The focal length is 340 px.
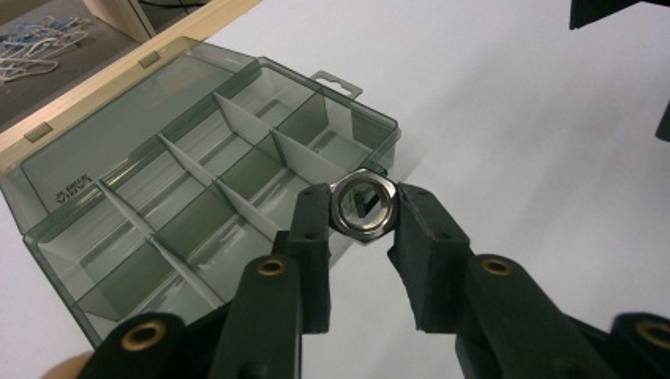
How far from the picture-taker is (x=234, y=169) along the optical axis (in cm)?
21.1

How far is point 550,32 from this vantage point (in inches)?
12.10

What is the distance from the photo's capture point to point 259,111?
0.29 meters

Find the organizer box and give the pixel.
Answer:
(198,182)

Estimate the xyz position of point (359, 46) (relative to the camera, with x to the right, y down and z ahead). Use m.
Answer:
(0.023, -0.137, 0.326)

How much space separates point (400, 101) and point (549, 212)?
13.6 centimetres

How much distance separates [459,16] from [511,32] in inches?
2.06

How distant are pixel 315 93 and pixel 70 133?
0.749ft

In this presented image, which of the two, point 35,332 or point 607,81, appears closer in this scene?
point 35,332

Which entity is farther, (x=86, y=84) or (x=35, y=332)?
(x=86, y=84)

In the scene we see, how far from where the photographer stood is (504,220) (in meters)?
0.21

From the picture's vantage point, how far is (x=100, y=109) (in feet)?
1.02

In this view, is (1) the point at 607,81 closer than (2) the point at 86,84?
Yes

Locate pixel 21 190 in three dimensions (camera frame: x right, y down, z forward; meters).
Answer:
(-0.243, 0.000, 0.264)

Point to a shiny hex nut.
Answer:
[362, 206]

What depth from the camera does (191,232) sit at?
0.21 m

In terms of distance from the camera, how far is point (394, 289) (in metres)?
0.20

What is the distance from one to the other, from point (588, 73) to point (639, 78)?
35 mm

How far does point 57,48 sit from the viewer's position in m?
1.66
